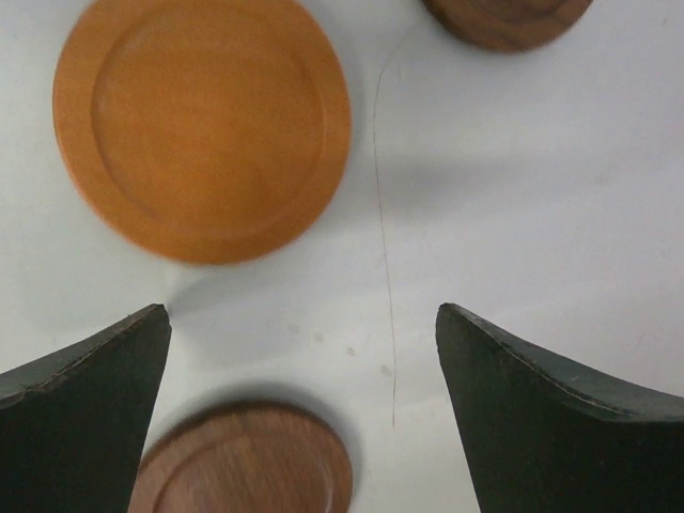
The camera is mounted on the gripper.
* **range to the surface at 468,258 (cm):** 19.1
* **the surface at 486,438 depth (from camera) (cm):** 11.1
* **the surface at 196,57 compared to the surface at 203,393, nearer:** surface at 196,57
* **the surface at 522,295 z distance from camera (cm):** 20.7
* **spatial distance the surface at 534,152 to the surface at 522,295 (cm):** 6.1
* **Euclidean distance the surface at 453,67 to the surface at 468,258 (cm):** 7.3
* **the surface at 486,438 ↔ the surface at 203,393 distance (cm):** 9.7
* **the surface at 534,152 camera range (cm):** 19.2
